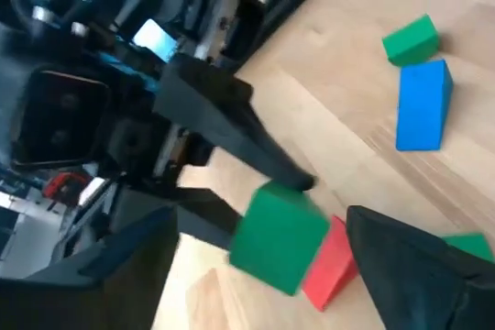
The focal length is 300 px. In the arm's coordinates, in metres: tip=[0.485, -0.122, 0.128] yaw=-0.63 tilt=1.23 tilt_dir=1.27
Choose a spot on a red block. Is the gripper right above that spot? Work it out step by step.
Red block: pixel (331, 266)
Going straight down, the gripper lands at: (266, 219)
Offset right in the image ≈ -0.029 m (measured in the arm's xy plane; from this camera angle, the point appears right of the landing spot)
Offset up in the image ≈ 0.030 m (measured in the arm's xy plane; from this camera angle, the point appears below the landing spot)
Image right, in the arm's axes = (cos(yaw), sin(yaw)) = (cos(-0.63), sin(-0.63)) = (0.808, -0.589)
Image up, in the arm's axes = (-sin(yaw), cos(yaw)) = (0.589, 0.808)
Move = offset right × image right + offset up × image up = -0.029 × (0.808, -0.589) + 0.030 × (0.589, 0.808) = (-0.006, 0.041) m
Target = tip + move = (0.485, -0.122) + (-0.006, 0.041) = (0.479, -0.081) m
Distance to move = √((-0.006)² + 0.041²) = 0.041 m
Lined up (within 0.02 m)? 0.041 ≥ 0.02, so no
